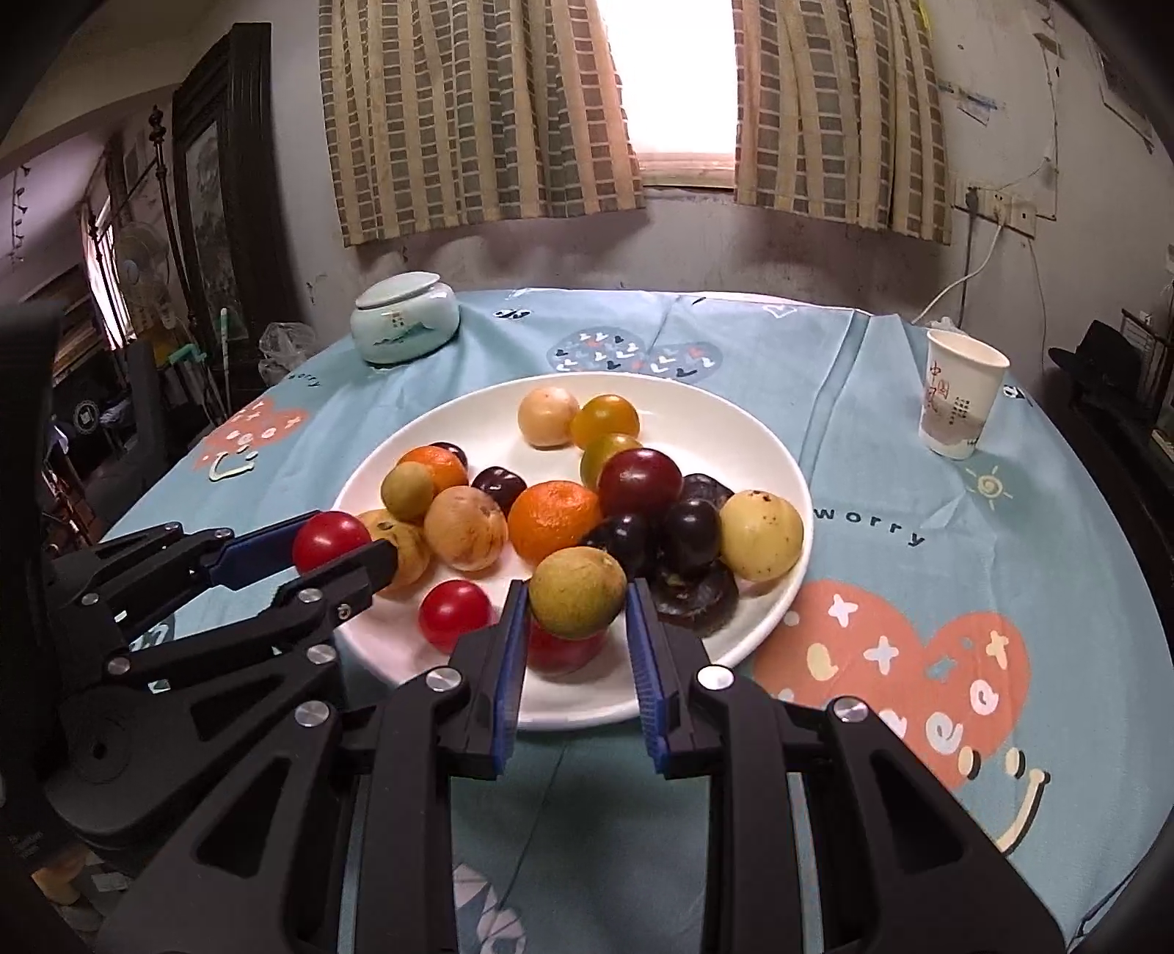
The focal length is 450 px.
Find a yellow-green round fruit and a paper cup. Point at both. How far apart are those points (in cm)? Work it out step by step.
Yellow-green round fruit: at (405, 492), depth ≈ 20.4 cm
Paper cup: at (963, 369), depth ≈ 21.9 cm
Difference in the image plane ≈ 35.4 cm
Depth difference = 21.9 - 20.4 = 1.5 cm
Distance = √(difference in the image plane² + depth difference²) = √(35.4² + 1.5²) = 35.4 cm
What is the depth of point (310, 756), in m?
0.050
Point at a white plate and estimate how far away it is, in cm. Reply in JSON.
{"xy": [698, 428], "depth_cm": 28.3}
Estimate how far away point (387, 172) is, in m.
0.885
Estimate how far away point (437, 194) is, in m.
0.968
